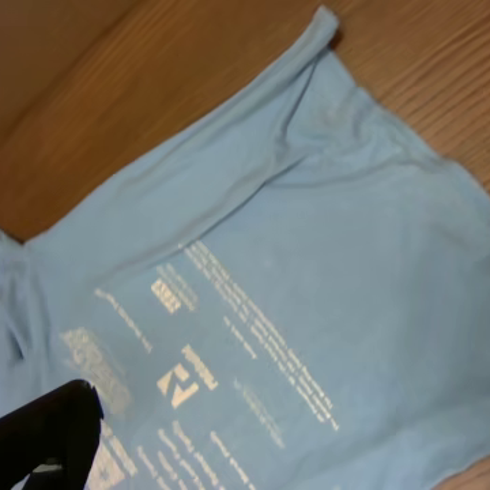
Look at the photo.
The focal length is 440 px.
Please estimate how far the T-shirt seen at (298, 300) lies ahead of the gripper tips along its pointing axis. Roughly is fine. Write numbers in words.

thirty-two centimetres

How far to the side of the end effector does the T-shirt lie? Roughly is fine. Write numbers in words.

one centimetre left

